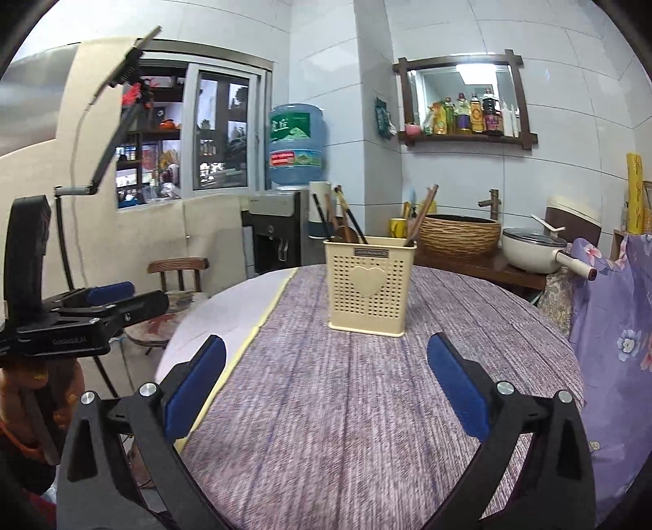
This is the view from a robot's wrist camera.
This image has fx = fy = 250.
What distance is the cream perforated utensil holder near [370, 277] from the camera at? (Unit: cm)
I'd estimate 37.9cm.
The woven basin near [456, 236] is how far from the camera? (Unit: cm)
It's about 82.4cm away.
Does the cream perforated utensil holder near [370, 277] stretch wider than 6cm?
Yes.
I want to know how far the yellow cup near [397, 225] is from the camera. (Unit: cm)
Close to 122.9cm.
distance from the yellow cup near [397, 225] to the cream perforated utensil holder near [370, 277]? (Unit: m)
It comes to 0.927m.
